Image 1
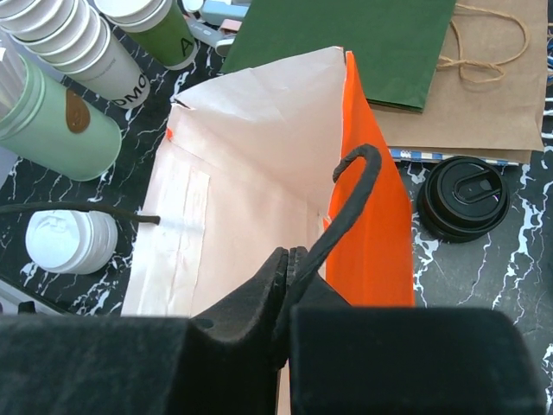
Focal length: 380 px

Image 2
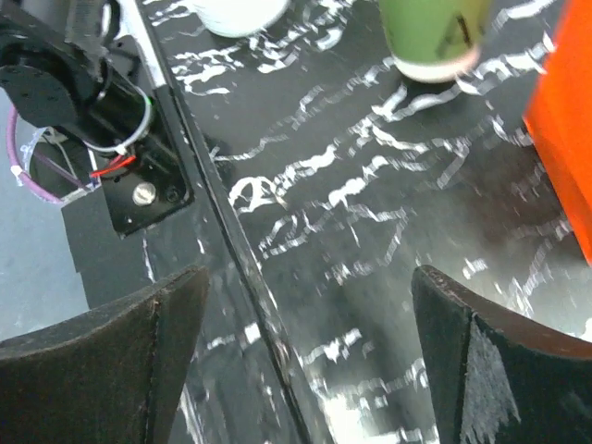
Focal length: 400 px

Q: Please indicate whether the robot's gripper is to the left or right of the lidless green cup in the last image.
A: Left.
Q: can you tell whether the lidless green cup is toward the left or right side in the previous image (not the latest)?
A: Left.
